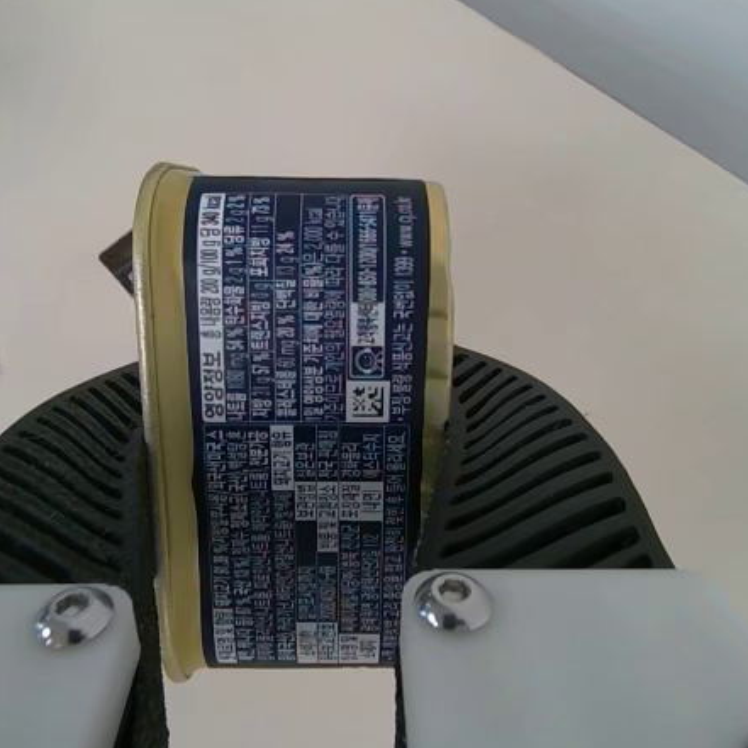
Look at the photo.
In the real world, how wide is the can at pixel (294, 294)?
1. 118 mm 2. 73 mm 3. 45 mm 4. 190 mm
3
